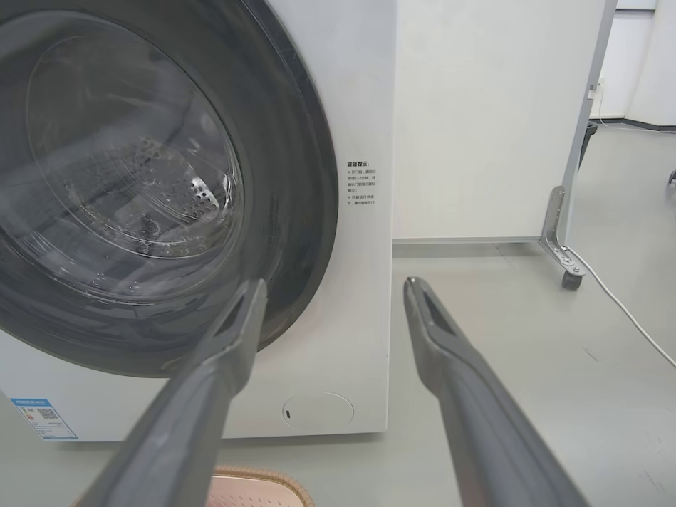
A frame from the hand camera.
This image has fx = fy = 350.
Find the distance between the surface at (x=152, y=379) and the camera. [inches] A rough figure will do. 19 in
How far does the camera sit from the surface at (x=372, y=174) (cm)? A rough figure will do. 34 cm
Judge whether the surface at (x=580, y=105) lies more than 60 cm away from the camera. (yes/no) yes
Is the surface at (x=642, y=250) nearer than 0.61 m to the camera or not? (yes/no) no
